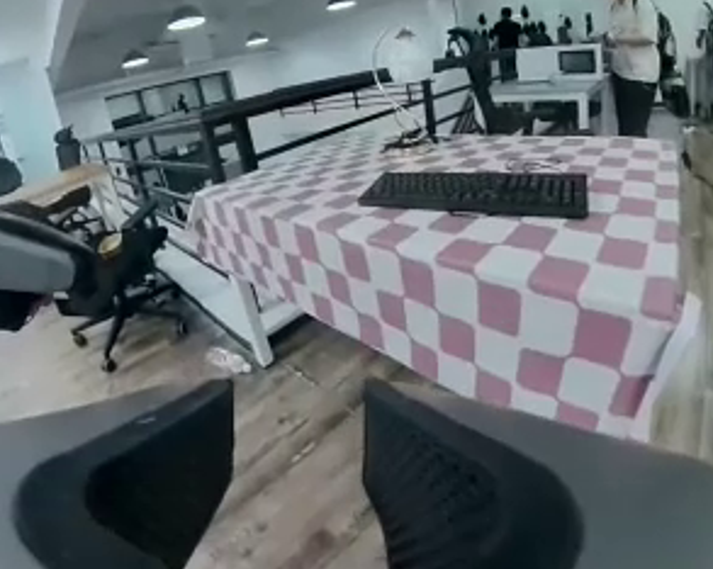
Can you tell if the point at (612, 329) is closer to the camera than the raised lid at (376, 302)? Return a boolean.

I don't see any raised lid in this image.

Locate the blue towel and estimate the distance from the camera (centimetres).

There isn't a blue towel in this view.

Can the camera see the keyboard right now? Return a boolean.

True

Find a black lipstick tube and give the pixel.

The camera can't see the black lipstick tube from here.

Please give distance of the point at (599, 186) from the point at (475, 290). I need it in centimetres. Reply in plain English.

Between the point at (599, 186) and the point at (475, 290), the distance is 41.2 cm.

